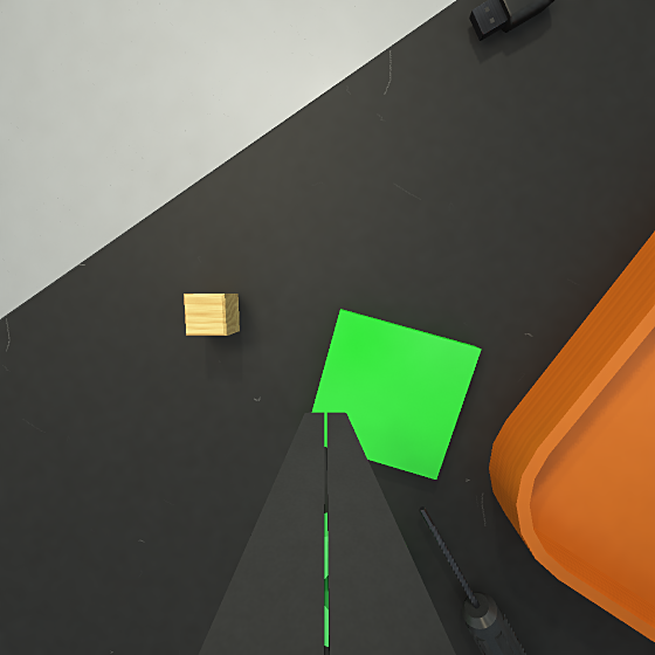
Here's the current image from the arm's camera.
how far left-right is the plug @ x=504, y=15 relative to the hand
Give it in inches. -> 3.2 inches right
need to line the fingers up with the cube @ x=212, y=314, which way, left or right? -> left
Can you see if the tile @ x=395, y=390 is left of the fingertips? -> no
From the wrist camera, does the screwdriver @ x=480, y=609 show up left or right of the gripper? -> right
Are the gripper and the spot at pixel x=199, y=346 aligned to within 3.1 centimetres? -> no
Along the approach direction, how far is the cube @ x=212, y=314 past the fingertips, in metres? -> about 0.057 metres
